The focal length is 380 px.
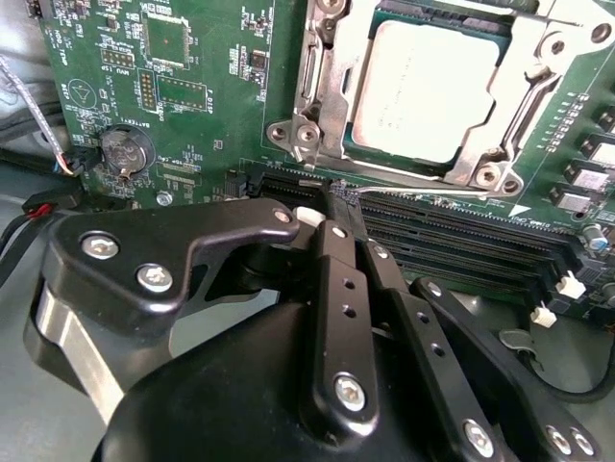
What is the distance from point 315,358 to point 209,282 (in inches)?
1.82

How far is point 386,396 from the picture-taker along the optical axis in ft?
0.246

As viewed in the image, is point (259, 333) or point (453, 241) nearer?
point (259, 333)

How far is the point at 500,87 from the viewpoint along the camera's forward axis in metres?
0.122

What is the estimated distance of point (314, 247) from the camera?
0.113 meters

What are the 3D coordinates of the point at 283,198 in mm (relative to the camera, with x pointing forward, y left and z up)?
(165, 10, 13)

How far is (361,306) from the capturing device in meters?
0.089

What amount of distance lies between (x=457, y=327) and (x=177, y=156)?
0.132 metres

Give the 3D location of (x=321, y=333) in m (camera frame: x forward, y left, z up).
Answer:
(0.074, -0.003, -0.020)

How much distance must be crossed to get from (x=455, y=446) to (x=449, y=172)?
0.339 ft

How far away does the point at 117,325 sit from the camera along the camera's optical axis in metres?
0.068

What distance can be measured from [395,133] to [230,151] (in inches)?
2.74

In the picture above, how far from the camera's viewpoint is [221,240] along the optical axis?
9.3 centimetres

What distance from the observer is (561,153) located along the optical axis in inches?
5.44

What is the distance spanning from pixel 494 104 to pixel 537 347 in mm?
118

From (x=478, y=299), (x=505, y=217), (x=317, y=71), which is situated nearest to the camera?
(x=317, y=71)

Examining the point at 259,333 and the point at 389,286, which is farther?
the point at 389,286

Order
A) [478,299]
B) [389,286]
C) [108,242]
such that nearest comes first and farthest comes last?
[108,242]
[389,286]
[478,299]

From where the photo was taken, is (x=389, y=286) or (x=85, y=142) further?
(x=85, y=142)

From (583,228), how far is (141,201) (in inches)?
7.91

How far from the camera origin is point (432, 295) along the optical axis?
11.3 centimetres

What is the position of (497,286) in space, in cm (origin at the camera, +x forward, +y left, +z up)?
(18.1, -9.1, -2.7)

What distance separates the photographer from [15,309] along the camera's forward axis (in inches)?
5.82
